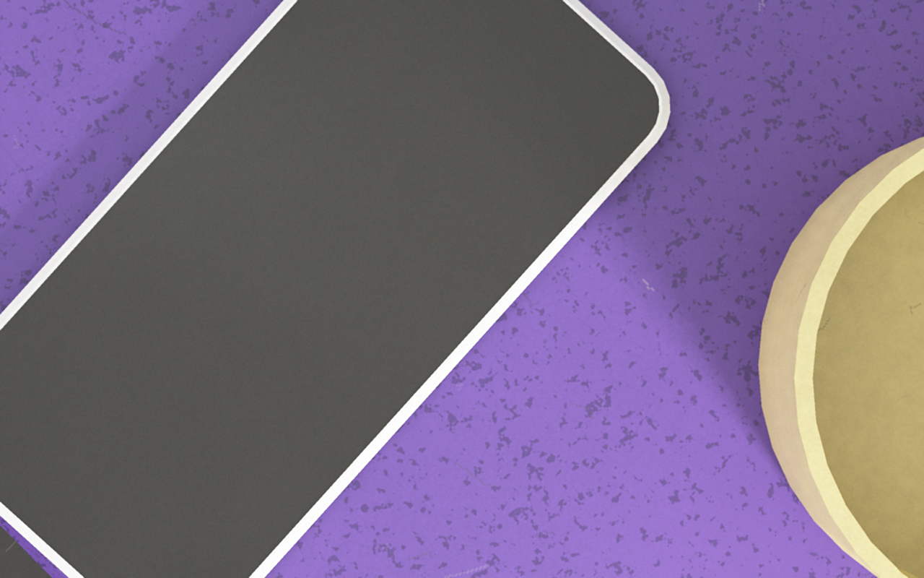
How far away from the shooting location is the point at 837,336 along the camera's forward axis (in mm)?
702

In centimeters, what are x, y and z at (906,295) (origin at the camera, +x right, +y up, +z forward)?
(8.3, -0.1, 70.2)

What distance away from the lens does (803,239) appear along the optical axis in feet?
2.250

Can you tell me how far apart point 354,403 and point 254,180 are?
0.148 ft

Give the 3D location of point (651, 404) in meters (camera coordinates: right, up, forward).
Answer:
(0.035, -0.022, 0.706)

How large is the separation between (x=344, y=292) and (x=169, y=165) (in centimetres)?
4.0

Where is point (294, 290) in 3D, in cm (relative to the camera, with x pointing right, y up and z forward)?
(-3.1, 0.0, 69.8)

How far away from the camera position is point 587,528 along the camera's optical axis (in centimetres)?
70.7

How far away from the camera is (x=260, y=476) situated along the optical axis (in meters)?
0.698

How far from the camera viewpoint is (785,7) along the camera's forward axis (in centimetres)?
70.6

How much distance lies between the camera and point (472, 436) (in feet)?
2.318

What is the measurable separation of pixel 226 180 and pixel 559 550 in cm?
9.3

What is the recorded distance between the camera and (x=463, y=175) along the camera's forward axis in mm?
698

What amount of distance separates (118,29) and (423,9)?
5.8cm

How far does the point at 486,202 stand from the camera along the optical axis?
0.698 m

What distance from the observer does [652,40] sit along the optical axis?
70.6cm

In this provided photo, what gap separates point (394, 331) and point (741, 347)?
65mm
